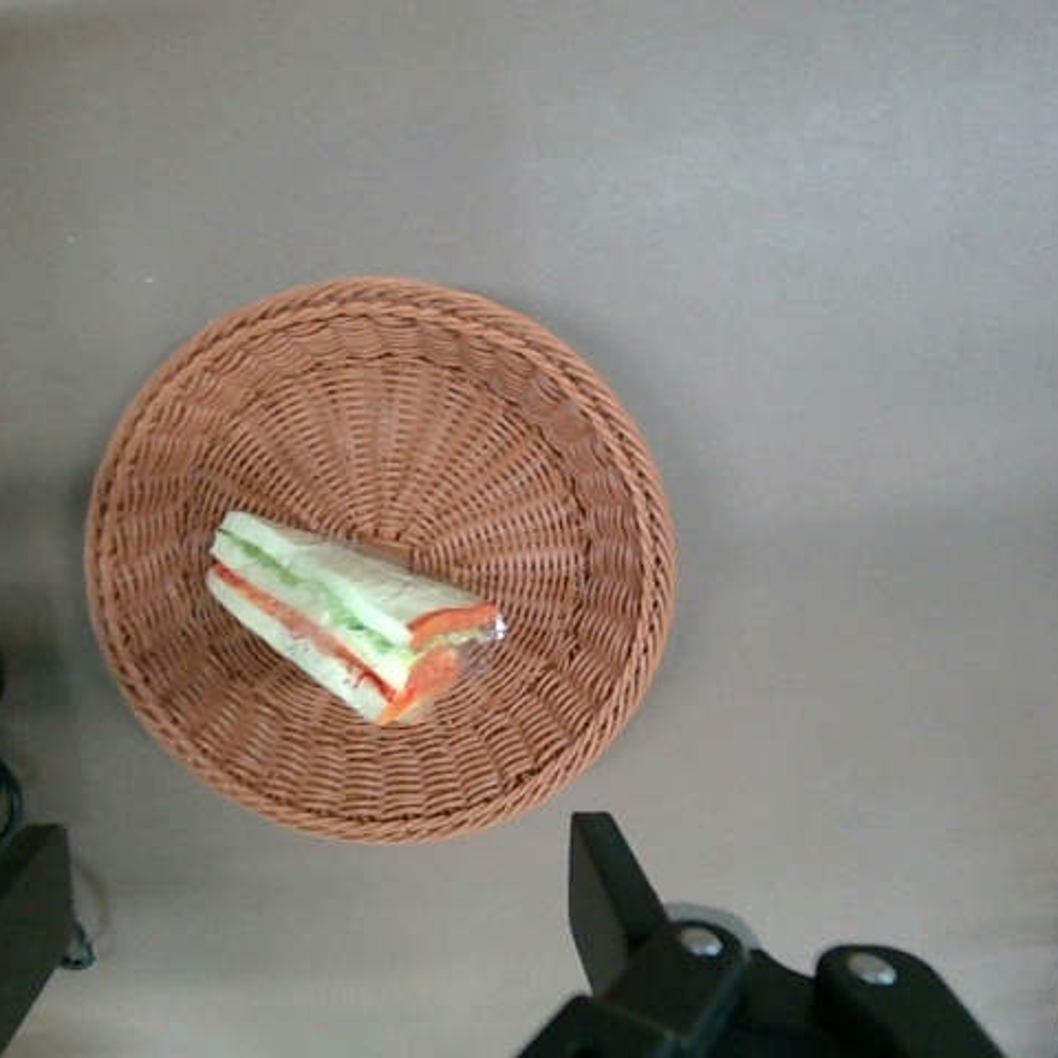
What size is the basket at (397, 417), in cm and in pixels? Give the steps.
Actual size ≈ 29.9 cm
Opposite edges: (87, 559), (673, 559)
Apparent size = 673 - 87 = 586 px
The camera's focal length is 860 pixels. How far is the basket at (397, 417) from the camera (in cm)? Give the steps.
Distance from the camera = focal length × actual size / apparent size = 860 × 29.9 / 586 = 43.9 cm
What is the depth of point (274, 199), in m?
0.435
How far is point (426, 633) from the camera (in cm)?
37.1
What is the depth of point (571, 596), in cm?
47.2
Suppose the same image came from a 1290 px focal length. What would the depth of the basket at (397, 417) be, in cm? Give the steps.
Distance from the camera = focal length × actual size / apparent size = 1290 × 29.9 / 586 = 65.8 cm
